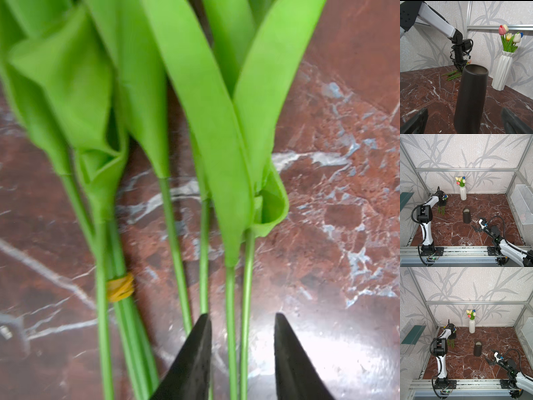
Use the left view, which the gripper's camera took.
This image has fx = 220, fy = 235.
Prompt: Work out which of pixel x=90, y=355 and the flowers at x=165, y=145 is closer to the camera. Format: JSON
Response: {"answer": "flowers at x=165, y=145"}

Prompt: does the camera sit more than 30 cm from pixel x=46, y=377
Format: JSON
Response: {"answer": false}

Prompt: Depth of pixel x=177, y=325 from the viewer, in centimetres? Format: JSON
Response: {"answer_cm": 13.8}

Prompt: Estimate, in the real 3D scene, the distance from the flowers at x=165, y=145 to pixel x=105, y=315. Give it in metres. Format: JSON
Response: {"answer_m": 0.088}

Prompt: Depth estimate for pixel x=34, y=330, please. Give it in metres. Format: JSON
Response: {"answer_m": 0.157}

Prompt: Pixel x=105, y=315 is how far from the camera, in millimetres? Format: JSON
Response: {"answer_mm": 127}

